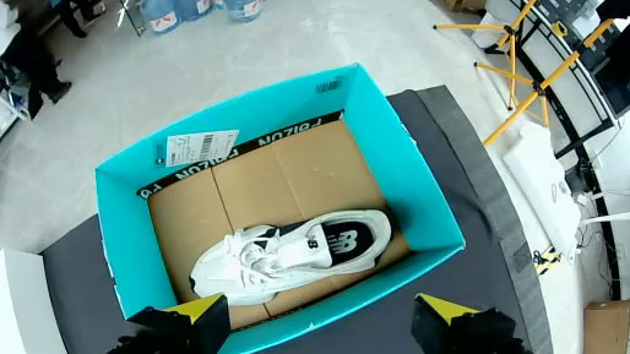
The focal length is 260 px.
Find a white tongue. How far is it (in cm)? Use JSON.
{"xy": [305, 251], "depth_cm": 30.3}
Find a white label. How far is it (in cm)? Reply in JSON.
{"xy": [207, 145], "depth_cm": 34.9}
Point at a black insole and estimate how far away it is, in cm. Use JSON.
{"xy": [348, 239], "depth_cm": 36.2}
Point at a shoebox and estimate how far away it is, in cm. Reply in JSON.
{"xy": [286, 153], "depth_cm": 43.6}
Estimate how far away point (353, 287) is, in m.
0.368
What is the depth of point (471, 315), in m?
0.076
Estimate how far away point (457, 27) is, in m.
1.585
